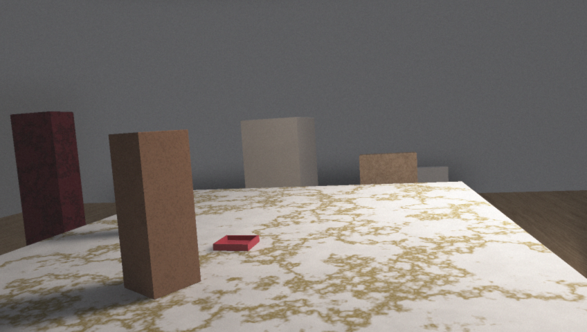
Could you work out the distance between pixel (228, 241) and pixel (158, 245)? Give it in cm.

28.7 cm

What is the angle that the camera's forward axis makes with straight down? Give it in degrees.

85°

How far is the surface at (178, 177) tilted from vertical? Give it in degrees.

0°

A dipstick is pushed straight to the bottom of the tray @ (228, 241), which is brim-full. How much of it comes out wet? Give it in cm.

1.0 cm

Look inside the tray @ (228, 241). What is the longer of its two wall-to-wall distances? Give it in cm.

6.7 cm

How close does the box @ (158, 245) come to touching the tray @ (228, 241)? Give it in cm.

12.5 cm

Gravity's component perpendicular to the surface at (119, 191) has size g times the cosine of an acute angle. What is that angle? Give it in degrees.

90°

